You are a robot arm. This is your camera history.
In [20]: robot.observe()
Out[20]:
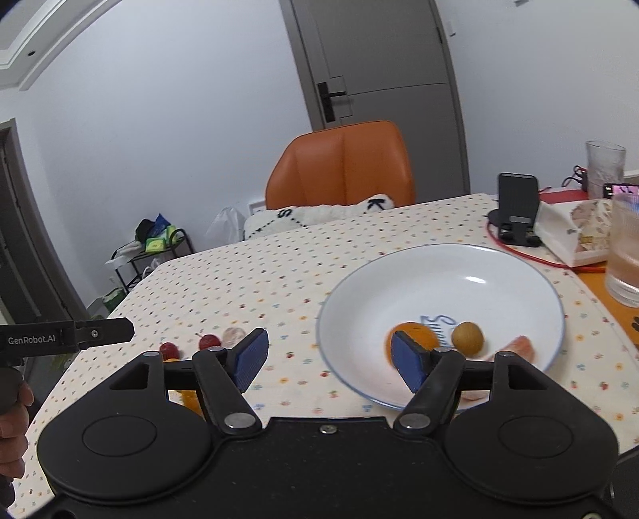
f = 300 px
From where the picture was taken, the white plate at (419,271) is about 30 centimeters away.
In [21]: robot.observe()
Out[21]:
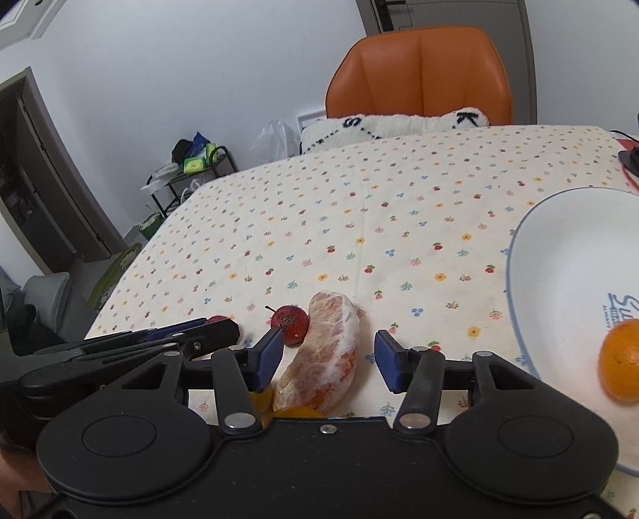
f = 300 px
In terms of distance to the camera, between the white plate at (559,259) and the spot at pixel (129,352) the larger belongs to the white plate at (559,259).
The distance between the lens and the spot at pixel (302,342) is 19 centimeters.
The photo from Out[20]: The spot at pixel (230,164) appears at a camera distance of 166 centimeters.
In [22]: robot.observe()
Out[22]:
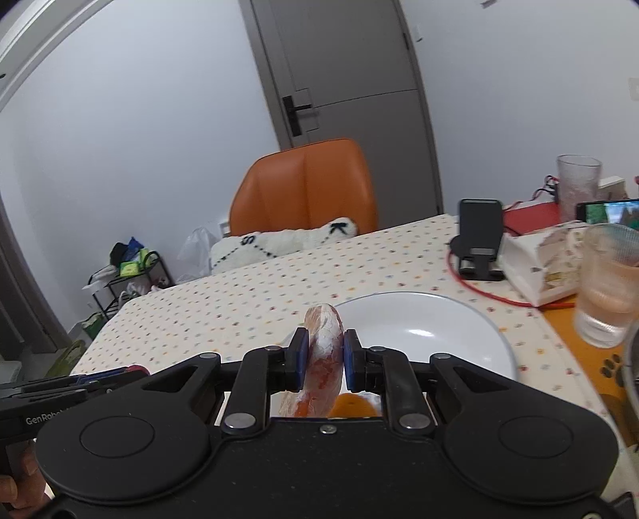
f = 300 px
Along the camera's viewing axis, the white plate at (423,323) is 27 centimeters out.
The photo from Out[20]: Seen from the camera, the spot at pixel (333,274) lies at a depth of 38 centimeters.
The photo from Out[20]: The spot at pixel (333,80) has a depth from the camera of 142 centimeters.
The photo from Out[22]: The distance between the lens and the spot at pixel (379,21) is 125 centimeters.
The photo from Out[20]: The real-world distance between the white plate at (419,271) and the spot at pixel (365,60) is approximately 156 centimeters.
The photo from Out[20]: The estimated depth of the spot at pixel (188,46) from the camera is 129 centimeters.
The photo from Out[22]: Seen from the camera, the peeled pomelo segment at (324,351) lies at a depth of 12 centimeters.
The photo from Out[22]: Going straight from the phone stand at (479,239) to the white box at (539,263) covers 11 centimeters.
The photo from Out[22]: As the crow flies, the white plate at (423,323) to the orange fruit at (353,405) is 12 centimeters.
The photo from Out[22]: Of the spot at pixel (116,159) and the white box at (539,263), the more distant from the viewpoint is the spot at pixel (116,159).
